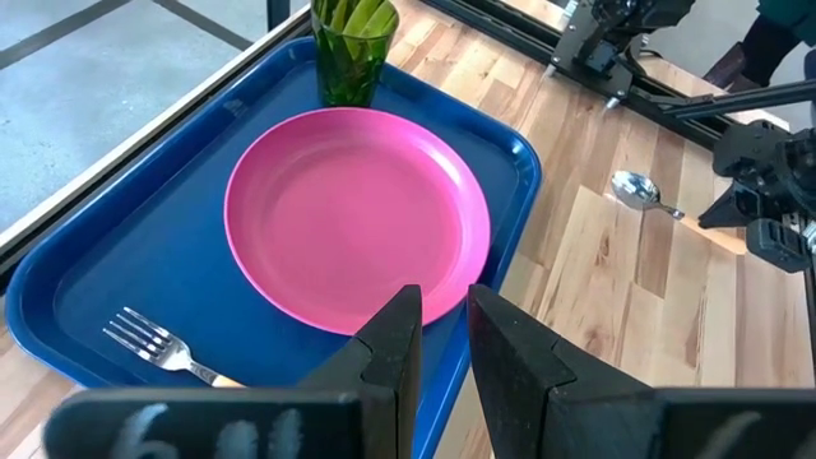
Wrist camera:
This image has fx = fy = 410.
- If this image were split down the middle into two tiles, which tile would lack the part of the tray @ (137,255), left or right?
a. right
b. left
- a
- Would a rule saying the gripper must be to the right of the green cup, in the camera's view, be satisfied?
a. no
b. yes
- b
